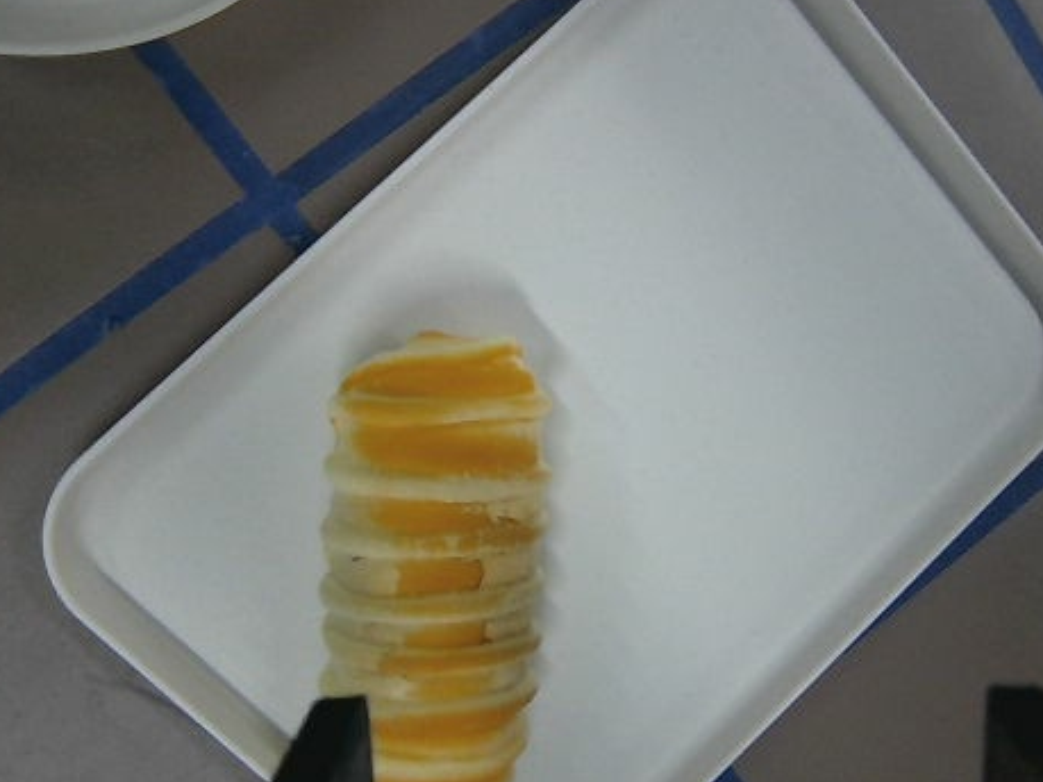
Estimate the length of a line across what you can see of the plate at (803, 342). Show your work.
Actual size ≈ 22.2 cm
Opposite edges: (368, 198), (810, 683)
Size in the image = √((810 − 368)² + (683 − 198)²) = 656 px
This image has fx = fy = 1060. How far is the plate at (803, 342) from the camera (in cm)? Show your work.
Distance from the camera = focal length × actual size / size in the image = 1060 × 22.2 / 656 = 35.9 cm
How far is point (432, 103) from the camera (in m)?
0.33
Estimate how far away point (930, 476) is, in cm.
37.3
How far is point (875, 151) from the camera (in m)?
0.35
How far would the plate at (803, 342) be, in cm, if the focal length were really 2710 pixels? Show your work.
Distance from the camera = focal length × actual size / size in the image = 2710 × 22.2 / 656 = 91.7 cm
